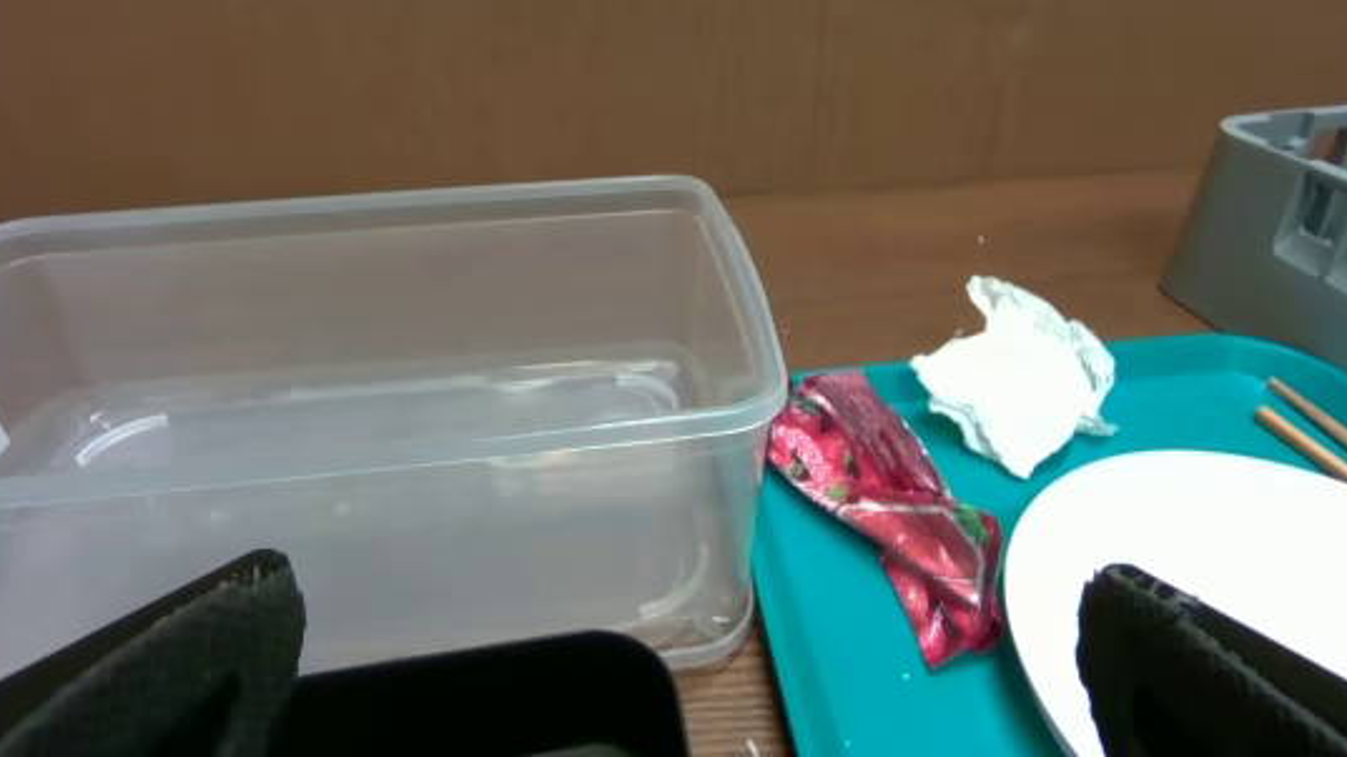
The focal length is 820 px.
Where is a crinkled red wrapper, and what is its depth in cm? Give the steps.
Location: (846, 452)
Edge pixels: (800, 383), (997, 639)
Size in pixels = √((997 - 800)² + (639 - 383)²) = 323 px
Actual size ≈ 12.6 cm
Distance from the camera = focal length · actual size / size in pixels = 820 · 12.6 / 323 = 32.0 cm
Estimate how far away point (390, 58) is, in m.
0.545
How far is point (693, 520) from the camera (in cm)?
24.2
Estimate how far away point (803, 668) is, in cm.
26.2
